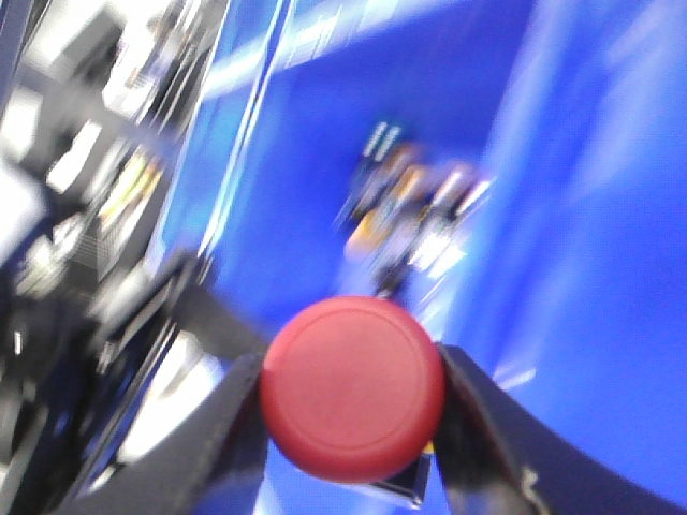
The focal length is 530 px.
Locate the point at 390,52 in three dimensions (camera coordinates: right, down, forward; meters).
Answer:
(0.037, -0.142, 0.390)

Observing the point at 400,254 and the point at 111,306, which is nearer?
the point at 111,306

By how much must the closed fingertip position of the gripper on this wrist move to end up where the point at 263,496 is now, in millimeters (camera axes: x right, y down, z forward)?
(-49, 119, 204)

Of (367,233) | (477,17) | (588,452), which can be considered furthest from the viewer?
(367,233)

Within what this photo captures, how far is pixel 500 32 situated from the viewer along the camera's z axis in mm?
312

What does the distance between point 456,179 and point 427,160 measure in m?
0.056

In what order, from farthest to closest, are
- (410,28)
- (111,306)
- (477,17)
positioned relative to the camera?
(410,28) → (477,17) → (111,306)

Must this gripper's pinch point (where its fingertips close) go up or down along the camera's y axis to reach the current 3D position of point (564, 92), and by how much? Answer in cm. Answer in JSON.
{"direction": "up", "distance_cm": 9.7}

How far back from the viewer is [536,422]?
83mm

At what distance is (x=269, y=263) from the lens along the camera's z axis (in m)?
0.624

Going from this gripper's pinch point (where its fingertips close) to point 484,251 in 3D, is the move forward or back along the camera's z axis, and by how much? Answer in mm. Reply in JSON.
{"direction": "forward", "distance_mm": 112}

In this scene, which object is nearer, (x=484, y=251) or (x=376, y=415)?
(x=376, y=415)

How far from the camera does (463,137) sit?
0.487m

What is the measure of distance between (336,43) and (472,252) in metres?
0.266

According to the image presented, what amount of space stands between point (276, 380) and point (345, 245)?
20.87 inches

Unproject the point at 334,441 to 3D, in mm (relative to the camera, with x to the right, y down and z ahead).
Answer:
(-1, 35, 95)

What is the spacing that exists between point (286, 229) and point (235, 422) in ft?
1.786

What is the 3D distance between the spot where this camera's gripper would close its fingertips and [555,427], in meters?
0.118

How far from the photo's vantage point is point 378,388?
9.9 cm

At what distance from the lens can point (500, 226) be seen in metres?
0.228

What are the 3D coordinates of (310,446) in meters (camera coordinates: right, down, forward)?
(-0.005, 0.036, 0.095)

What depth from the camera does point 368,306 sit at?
108 mm

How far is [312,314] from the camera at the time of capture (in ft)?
0.353

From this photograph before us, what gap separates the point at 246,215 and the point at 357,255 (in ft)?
0.448

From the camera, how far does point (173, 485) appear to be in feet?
0.224

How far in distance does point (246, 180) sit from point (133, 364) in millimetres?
381
